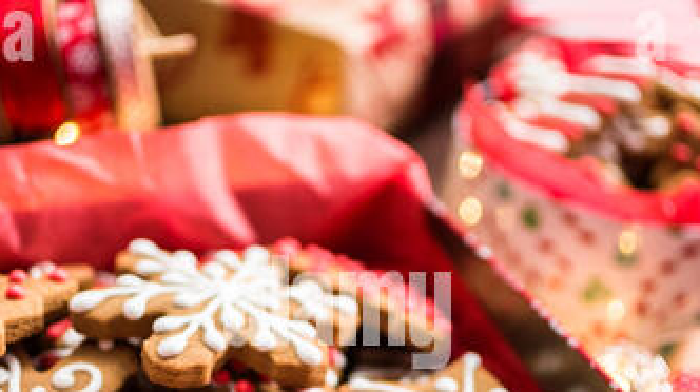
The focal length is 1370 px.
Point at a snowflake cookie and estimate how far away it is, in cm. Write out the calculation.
Position in the image: (216, 315)
Edges: (74, 298), (355, 331)
Apparent size = √((355 − 74)² + (331 − 298)²) = 283 px
True size ≈ 8.2 cm
Distance = focal length × true size / apparent size = 1370 × 8.2 / 283 = 39.7 cm
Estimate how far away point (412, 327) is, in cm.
42.4
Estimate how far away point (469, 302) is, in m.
0.461
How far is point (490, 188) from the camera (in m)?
0.529
